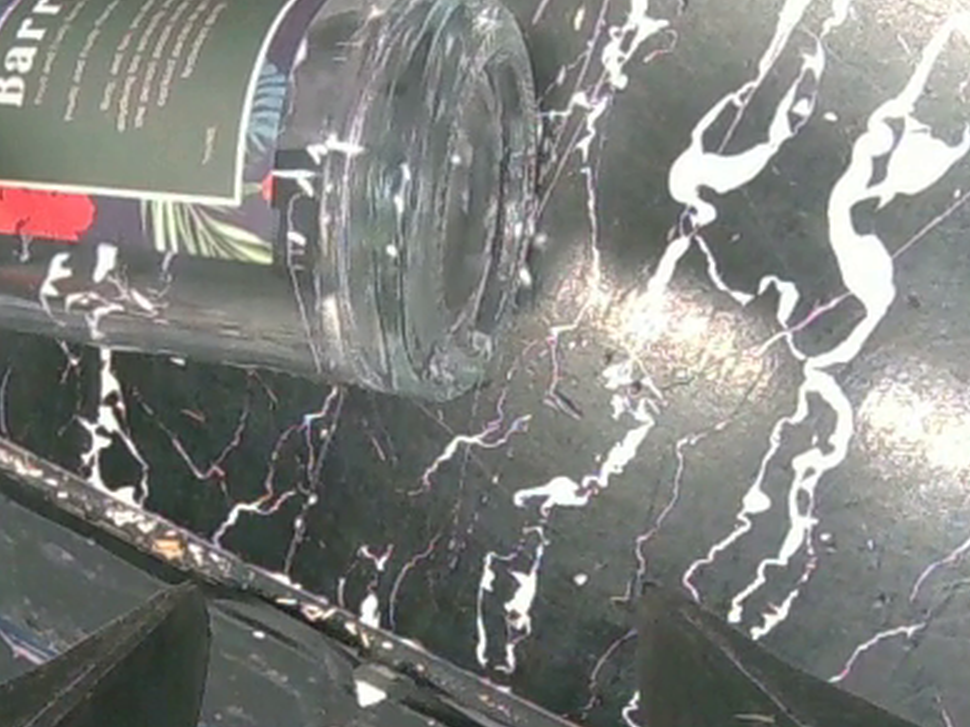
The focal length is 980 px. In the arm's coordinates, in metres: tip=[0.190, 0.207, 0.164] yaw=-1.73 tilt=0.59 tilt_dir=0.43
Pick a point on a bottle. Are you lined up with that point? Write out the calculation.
Bottle: at (273, 176)
Going straight down, the gripper lands at: (607, 363)
Gap right in the image ≈ -0.054 m
Gap up in the image ≈ 0.056 m
Image right, in the arm's axes = (cos(yaw), sin(yaw)) = (cos(-1.73), sin(-1.73)) = (-0.159, -0.987)
Image up, in the arm's axes = (-sin(yaw), cos(yaw)) = (0.987, -0.159)
Move = gap right × image right + gap up × image up = -0.054 × (-0.159, -0.987) + 0.056 × (0.987, -0.159) = (0.064, 0.044) m
Goal = tip + move = (0.190, 0.207) + (0.064, 0.044) = (0.254, 0.251) m
Length of the move = √(0.064² + 0.044²) = 0.078 m
Lined up (within 0.02 m)? 0.078 ≥ 0.02, so no
